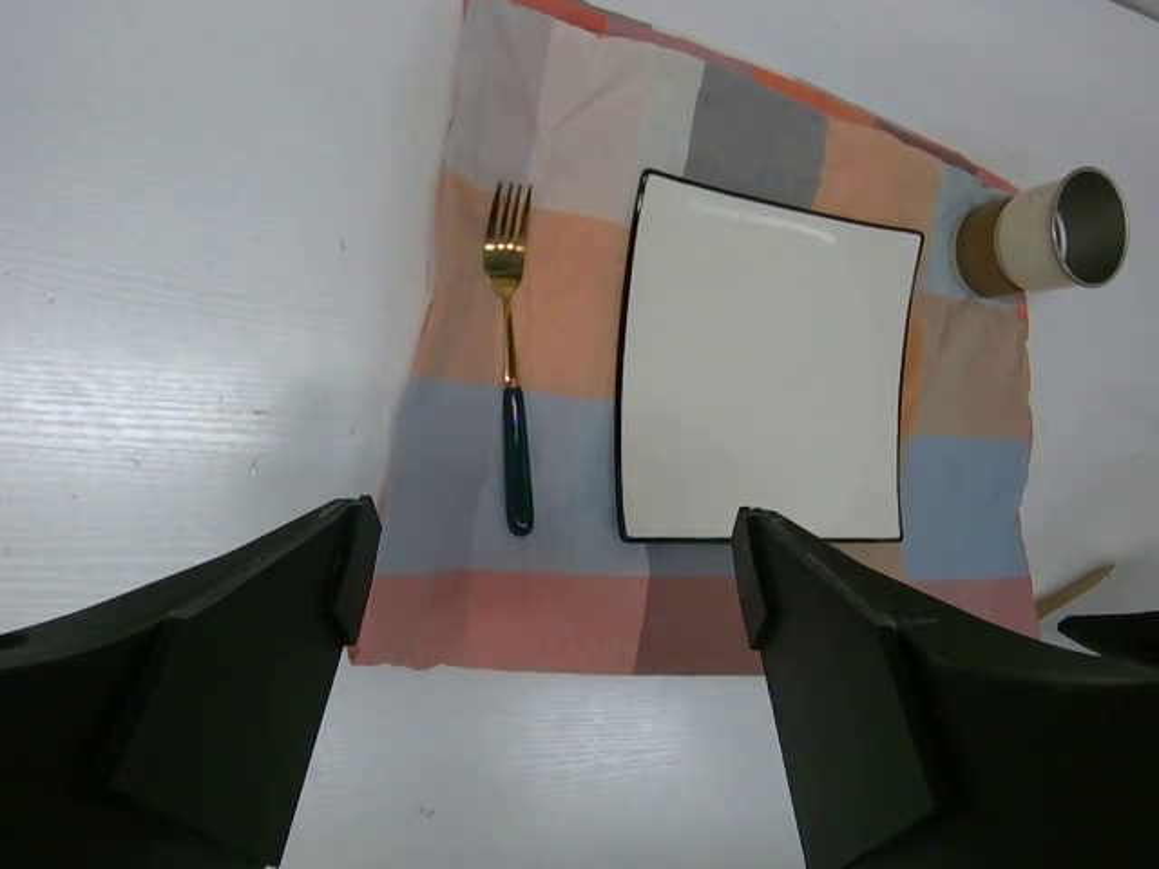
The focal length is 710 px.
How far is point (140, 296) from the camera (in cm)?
33.4
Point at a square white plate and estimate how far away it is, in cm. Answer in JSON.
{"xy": [766, 312], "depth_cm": 44.5}
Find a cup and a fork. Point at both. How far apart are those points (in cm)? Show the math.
Cup: pixel (1016, 261), depth: about 47.4 cm
Fork: pixel (504, 243), depth: about 36.8 cm
Difference in the image plane: about 33.3 cm
Depth difference = 47.4 - 36.8 = 10.6 cm
Distance = sqrt(difference in the image plane^2 + depth difference^2) = sqrt(33.3^2 + 10.6^2) = 34.9 cm
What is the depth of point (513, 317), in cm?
37.8
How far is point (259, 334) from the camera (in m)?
0.35
